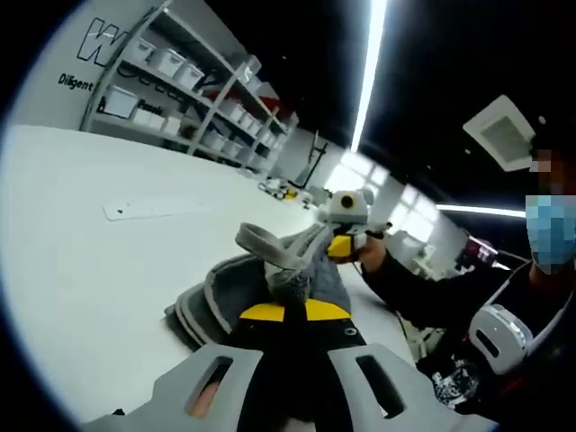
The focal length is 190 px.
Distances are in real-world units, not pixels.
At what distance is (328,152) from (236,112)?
3.80 m

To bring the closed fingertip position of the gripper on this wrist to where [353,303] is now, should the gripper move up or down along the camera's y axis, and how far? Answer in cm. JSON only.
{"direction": "down", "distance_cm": 14.6}

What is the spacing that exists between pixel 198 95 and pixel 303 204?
1782 millimetres

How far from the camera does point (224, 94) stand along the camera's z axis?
78.63 inches

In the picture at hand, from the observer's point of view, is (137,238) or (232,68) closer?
(137,238)

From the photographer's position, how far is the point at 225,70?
1876mm

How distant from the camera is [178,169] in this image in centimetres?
61.4

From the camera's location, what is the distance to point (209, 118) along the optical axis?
2072mm

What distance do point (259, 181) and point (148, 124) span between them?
1.59 meters

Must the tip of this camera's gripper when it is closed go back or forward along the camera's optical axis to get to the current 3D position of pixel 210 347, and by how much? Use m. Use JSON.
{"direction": "back", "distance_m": 0.067}

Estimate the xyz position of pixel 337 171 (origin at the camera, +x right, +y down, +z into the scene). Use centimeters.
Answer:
(144.9, -137.4, 569.4)

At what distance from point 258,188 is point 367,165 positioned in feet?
17.30

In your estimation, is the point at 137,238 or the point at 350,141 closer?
the point at 137,238

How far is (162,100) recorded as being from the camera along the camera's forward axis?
1779mm

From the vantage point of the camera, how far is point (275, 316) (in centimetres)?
9.0

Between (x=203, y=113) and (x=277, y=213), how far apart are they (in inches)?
110.75

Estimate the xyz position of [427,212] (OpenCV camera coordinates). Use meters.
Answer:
(4.408, -0.098, 5.064)

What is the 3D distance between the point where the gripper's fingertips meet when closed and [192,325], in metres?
0.10

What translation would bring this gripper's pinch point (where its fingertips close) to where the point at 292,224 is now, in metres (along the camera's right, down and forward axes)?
(0.006, -0.016, 0.646)

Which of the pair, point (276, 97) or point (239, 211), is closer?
point (239, 211)

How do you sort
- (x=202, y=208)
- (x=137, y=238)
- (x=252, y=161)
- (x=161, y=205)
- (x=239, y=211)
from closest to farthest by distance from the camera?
(x=137, y=238), (x=161, y=205), (x=202, y=208), (x=239, y=211), (x=252, y=161)

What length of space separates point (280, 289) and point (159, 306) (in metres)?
0.14

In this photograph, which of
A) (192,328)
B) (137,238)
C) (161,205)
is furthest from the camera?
(161,205)

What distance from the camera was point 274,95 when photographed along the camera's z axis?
4.10m

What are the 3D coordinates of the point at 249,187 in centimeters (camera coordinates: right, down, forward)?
(-23.0, -15.7, 103.9)

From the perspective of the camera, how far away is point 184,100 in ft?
6.87

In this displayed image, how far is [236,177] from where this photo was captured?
1.09 m
